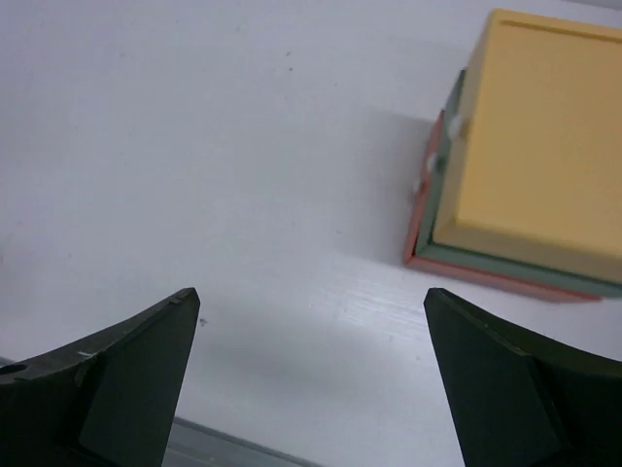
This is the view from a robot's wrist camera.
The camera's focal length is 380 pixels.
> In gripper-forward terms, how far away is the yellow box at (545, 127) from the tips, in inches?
Roughly 6.4 inches.
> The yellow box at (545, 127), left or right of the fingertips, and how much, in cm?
Around 17.4 centimeters to the right.
